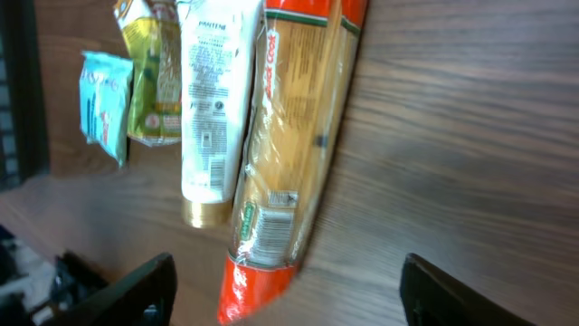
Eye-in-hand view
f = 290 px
In the wrist image, what vertical offset does the green packet @ (147, 21) have from the end effector's pointing axis? Answer: 7.7 centimeters up
In the wrist image, what vertical offset does the teal packet @ (107, 69) have from the end effector's pointing axis? Answer: 2.8 centimeters up
What forward advance puts the fingertips level with the teal packet @ (107, 69)? Answer: 28.2 centimeters
Before grasping the teal packet @ (107, 69), should you move the gripper right? Answer: no
What's the forward offset of the green packet @ (147, 21) from the fingertips along the tool axis? Answer: 20.4 centimeters
